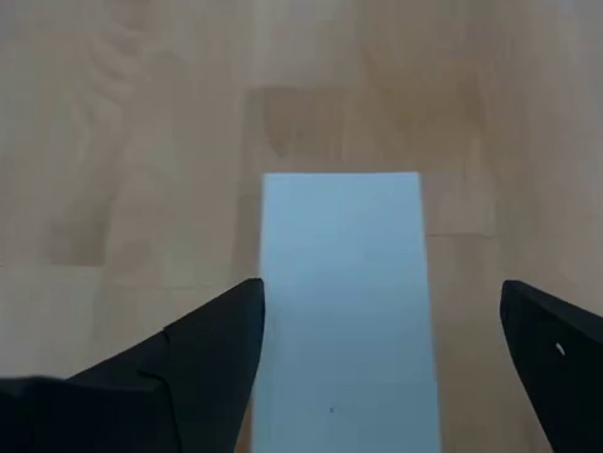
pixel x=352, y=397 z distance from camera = 12 cm.
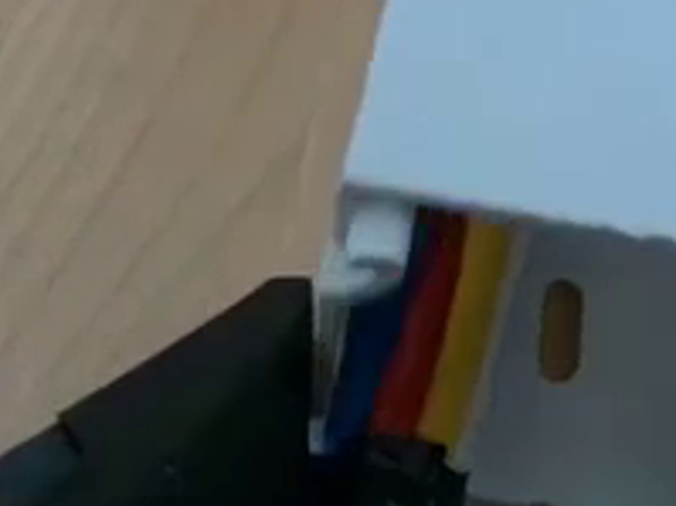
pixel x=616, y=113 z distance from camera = 9 cm.
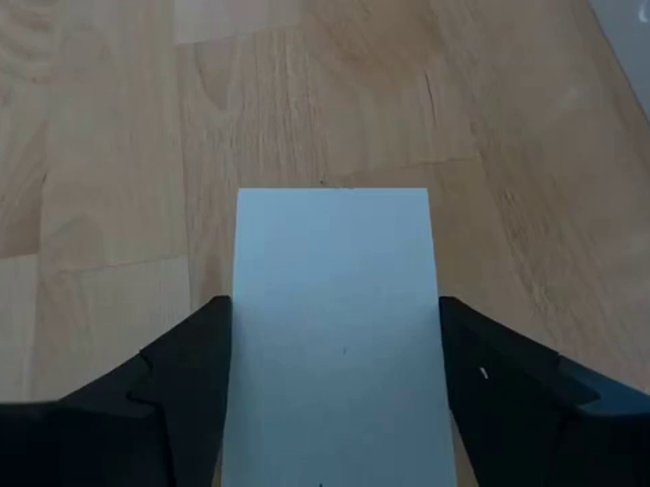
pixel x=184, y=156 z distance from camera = 12 cm.
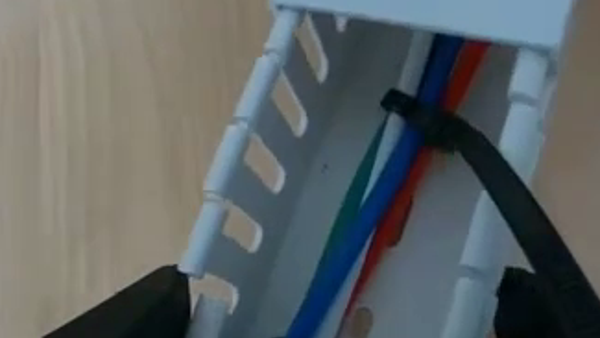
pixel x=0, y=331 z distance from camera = 15 cm.
